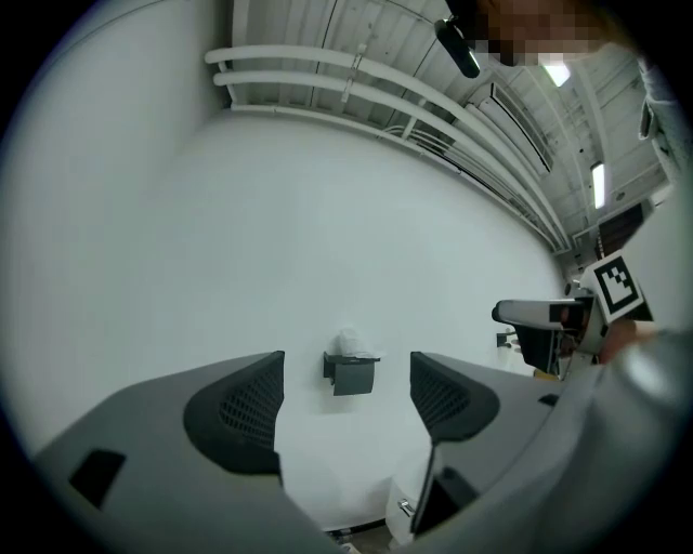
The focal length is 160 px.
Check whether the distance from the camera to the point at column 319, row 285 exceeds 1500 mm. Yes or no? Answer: no
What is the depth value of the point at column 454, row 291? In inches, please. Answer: About 31.1 in from the camera.
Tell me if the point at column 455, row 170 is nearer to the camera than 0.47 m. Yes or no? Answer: no
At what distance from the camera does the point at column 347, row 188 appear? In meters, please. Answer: It's about 0.776 m away.
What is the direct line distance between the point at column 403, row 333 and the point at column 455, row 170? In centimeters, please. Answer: Close to 141.4 cm.
